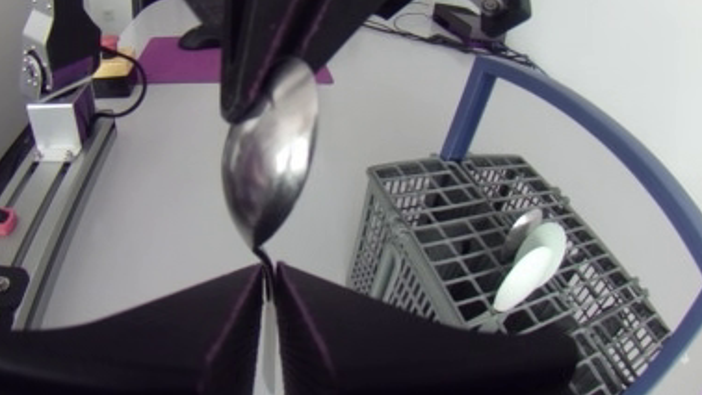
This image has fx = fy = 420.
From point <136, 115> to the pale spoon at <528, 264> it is 20.9in.
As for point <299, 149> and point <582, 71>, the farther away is point <582, 71>.
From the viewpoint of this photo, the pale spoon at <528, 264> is 7.7in away.
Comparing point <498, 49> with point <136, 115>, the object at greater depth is point <498, 49>.
